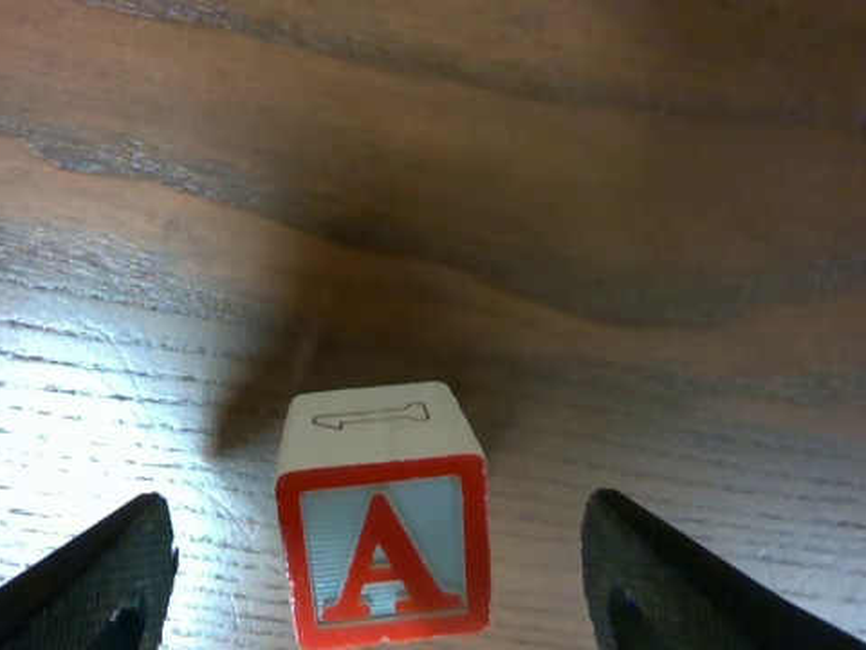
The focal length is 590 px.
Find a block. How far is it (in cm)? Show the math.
Position in the image: (381, 472)
Endpoints: (281, 524), (485, 505)
Apparent size = √((485 - 281)² + (524 - 505)²) = 205 px
True size ≈ 2.8 cm
Depth = focal length · true size / apparent size = 590 · 2.8 / 205 = 8.1 cm
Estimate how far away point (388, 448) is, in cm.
8.2
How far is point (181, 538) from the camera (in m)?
0.11
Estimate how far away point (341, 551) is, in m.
0.08
